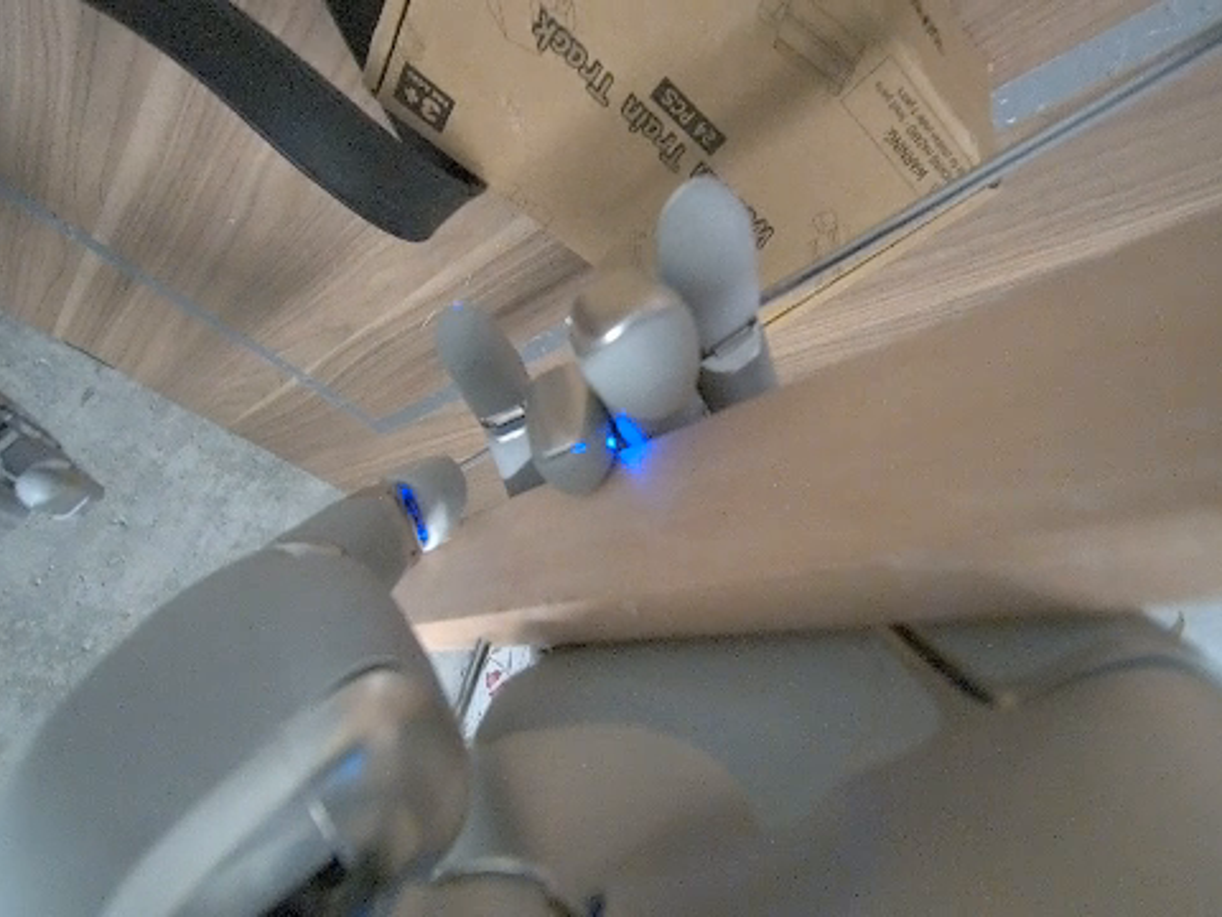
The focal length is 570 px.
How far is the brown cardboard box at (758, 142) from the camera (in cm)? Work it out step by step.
True size ≈ 20.9 cm
Edge pixels: (439, 142), (989, 142)
Size in pixels = 989 − 439 = 550 px
Depth = focal length × true size ÷ size in pixels = 570 × 20.9 ÷ 550 = 21.7 cm
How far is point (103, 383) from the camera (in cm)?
62.6
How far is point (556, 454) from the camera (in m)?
0.112
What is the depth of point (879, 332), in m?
0.366
